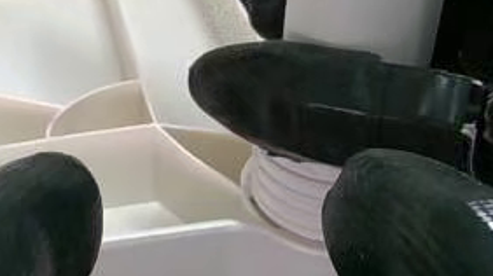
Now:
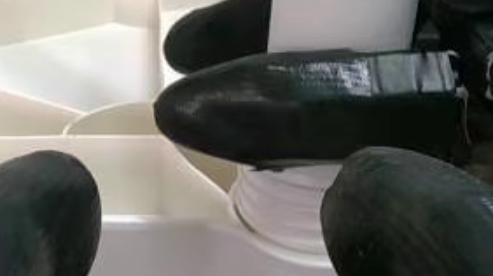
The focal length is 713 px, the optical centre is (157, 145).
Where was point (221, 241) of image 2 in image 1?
[240, 240]
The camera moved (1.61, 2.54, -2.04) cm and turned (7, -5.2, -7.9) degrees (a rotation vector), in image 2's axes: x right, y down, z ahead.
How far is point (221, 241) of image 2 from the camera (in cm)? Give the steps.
Same point in image 1: (240, 240)
Lens distortion: small
With the camera's turn undone = (240, 240) rotated by (-7, 5.2, 7.9) degrees = (289, 348)
Parallax in y = 348 - 241 = 107 px
Pixels from centre = 348 - 145 = 203 px
Depth = (focal length × move down - pixels from centre × move ahead) / parallax = (713 × 2.54 - 203 × (-2.04)) / 107 = (1811.02 - (-414.12)) / 107 = 2225.14 / 107 = 20.8 cm
